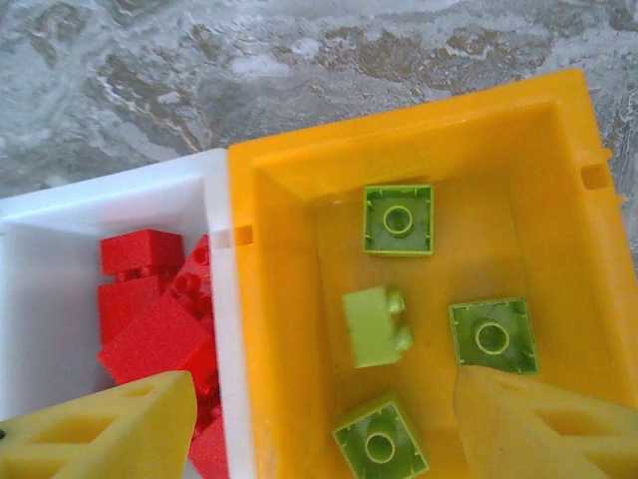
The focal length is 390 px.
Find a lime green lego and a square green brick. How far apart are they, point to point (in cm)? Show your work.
Lime green lego: pixel (377, 441), depth ≈ 17.2 cm
Square green brick: pixel (397, 210), depth ≈ 18.1 cm
Offset in the image plane ≈ 10.4 cm
Depth offset = 18.1 - 17.2 = 0.9 cm
Total distance = √(offset in the image plane² + depth offset²) = √(10.4² + 0.9²) = 10.4 cm
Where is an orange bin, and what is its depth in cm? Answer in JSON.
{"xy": [512, 157], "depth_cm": 16.0}
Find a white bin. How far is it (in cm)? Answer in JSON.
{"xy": [54, 229], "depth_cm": 18.7}
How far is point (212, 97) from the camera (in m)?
0.240
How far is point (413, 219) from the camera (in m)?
0.180
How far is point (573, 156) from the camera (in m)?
0.115
